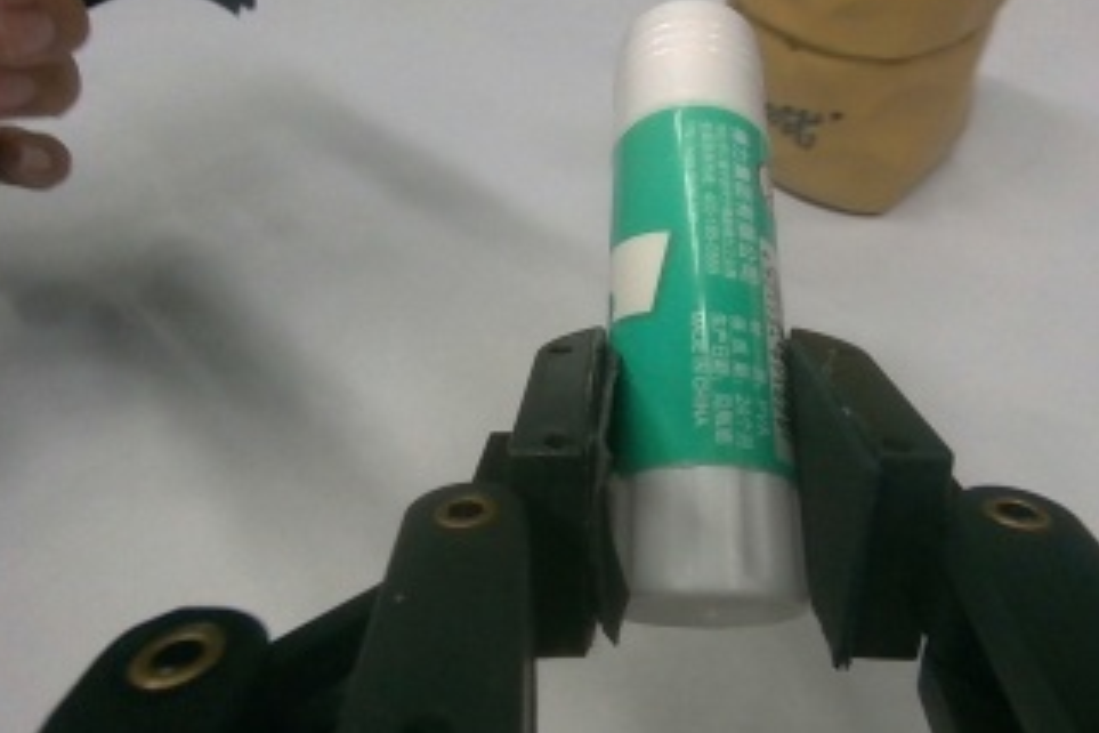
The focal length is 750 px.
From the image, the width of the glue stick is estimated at 2.0 centimeters.
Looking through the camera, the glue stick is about 7.4 centimeters away.
